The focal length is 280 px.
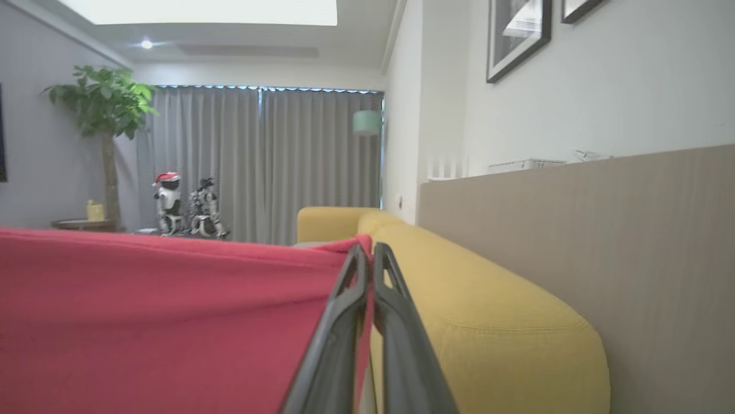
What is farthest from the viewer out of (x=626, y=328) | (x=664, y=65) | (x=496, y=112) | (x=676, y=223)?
(x=496, y=112)

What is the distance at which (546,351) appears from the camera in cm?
37.4

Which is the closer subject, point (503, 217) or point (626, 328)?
point (626, 328)

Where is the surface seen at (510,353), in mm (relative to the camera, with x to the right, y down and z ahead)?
(189, 164, 372)

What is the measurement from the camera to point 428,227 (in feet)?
4.967

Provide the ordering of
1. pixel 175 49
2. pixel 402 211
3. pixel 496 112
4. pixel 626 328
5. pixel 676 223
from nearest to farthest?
pixel 676 223 < pixel 626 328 < pixel 496 112 < pixel 402 211 < pixel 175 49

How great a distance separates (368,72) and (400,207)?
216.1 cm

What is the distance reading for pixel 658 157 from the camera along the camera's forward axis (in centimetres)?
36.3

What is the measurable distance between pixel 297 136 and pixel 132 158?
6.428 feet

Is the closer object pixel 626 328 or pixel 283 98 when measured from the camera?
pixel 626 328

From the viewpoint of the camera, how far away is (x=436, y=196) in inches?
53.47

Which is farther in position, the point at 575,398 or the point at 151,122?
the point at 151,122

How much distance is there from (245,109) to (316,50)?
1110 mm

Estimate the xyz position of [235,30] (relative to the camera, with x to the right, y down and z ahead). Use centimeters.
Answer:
(-131.3, -197.7, 275.1)

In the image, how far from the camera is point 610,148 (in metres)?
0.708

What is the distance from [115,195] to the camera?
2765 millimetres

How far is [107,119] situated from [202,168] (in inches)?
40.36

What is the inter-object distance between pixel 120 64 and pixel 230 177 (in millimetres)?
1730

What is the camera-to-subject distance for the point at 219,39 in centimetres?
289.5

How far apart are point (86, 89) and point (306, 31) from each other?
2.069m

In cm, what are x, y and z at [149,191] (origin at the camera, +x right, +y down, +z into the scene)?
(-268.7, -46.8, 341.6)

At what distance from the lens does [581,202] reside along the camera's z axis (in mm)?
498

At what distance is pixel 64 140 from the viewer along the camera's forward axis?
242.8 cm
